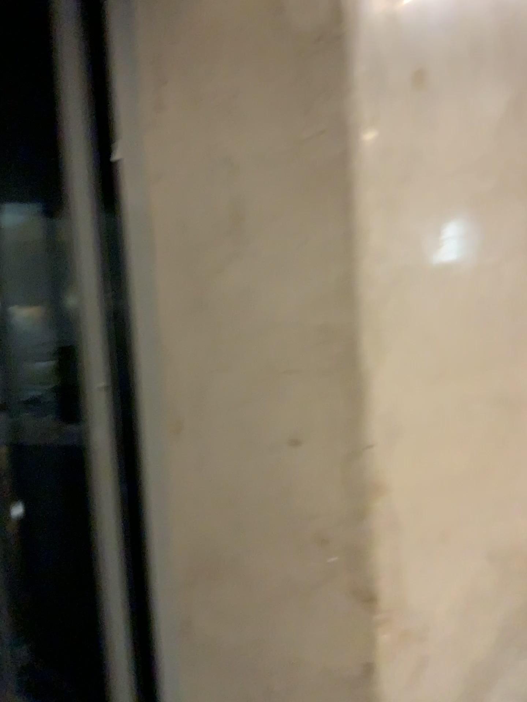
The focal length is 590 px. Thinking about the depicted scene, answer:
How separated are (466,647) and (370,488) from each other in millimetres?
699

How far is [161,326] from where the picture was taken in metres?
1.59

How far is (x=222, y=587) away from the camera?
1.58 metres

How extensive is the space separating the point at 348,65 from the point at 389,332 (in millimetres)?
580

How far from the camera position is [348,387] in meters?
1.33

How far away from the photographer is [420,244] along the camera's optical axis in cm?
143

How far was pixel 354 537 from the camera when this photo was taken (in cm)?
135

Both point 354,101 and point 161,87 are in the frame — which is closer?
point 354,101

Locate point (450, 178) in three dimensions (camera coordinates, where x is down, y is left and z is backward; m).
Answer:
(-0.44, -0.48, -1.53)

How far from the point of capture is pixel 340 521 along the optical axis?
137 centimetres

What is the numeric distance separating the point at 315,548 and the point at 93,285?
0.89 metres

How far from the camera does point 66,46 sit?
152 centimetres

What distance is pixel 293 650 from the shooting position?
4.85 ft

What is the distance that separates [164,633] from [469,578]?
0.88 meters

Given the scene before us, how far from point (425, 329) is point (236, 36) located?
2.73ft

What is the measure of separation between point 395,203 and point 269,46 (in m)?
0.46

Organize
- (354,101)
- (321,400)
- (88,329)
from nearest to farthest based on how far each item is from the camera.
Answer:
(354,101), (321,400), (88,329)

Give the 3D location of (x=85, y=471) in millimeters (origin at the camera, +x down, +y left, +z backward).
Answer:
(346, 505, -1656)

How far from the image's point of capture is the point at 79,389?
1.62 meters

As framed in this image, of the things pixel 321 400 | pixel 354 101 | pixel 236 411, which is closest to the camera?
pixel 354 101

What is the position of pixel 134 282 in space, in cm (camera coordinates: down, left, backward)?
(-18, 34, -156)

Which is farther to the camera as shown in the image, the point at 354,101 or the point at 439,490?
the point at 439,490

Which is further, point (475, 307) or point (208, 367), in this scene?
point (475, 307)
